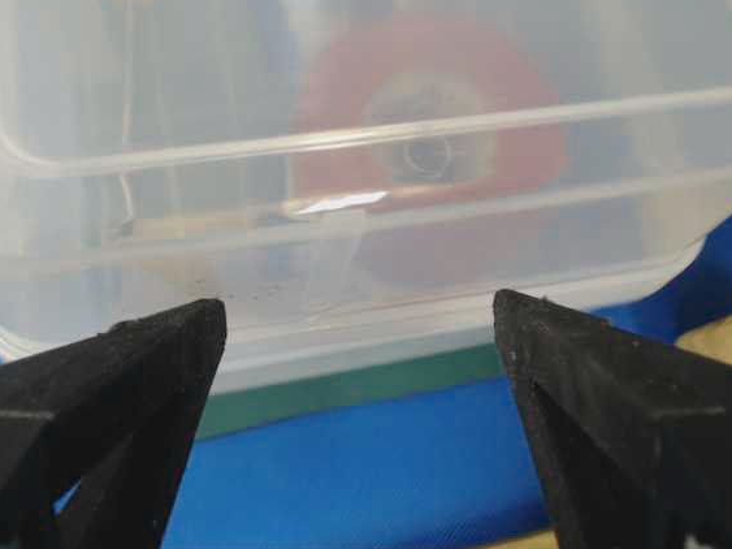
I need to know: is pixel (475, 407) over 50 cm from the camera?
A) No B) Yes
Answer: A) No
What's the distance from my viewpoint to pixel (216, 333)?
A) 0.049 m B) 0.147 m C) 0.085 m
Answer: B) 0.147 m
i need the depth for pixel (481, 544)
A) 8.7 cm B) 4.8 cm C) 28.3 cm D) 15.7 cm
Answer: C) 28.3 cm
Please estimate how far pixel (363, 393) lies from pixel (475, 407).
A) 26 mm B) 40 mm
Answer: B) 40 mm
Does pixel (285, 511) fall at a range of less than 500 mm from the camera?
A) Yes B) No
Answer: A) Yes
